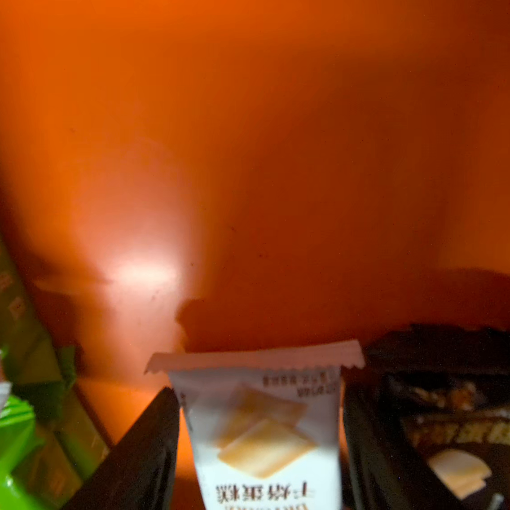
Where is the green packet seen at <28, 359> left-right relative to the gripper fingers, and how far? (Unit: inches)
Around 2.4 inches left.
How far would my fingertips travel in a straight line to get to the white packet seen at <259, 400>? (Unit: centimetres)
I estimate 1.5 centimetres.
